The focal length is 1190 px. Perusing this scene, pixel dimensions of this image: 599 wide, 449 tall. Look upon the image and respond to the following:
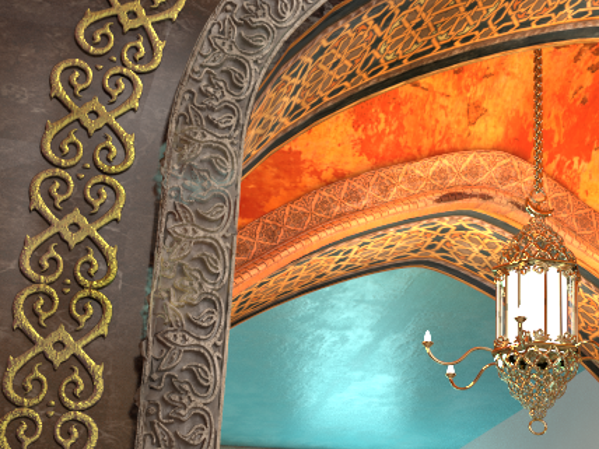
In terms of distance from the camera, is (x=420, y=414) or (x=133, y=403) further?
(x=420, y=414)

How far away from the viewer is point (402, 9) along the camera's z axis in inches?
175

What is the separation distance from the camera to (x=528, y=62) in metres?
7.25

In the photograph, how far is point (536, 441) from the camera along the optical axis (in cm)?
1192

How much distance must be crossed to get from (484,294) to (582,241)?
1.24 m

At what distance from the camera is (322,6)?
156 inches

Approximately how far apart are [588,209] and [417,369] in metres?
3.99

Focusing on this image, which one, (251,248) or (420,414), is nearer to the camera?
(251,248)

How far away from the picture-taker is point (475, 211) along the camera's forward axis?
24.8ft

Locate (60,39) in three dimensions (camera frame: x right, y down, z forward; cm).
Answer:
(-67, -53, 374)

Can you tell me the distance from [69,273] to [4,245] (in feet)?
0.59

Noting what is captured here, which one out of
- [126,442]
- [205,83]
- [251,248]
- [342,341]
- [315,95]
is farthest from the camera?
[342,341]

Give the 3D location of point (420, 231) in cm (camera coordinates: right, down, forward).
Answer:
(78, 4, 777)

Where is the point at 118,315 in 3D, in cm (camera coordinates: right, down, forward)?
(-48, 26, 346)

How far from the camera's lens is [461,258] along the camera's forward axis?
8.21 m

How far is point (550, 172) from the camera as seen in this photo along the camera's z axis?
296 inches

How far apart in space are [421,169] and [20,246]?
4.12 m

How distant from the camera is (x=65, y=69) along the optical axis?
371cm

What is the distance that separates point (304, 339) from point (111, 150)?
692 centimetres

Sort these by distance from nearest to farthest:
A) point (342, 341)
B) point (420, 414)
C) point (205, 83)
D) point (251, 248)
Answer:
1. point (205, 83)
2. point (251, 248)
3. point (342, 341)
4. point (420, 414)

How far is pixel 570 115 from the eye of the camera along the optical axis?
293 inches

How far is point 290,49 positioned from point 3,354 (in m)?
1.29
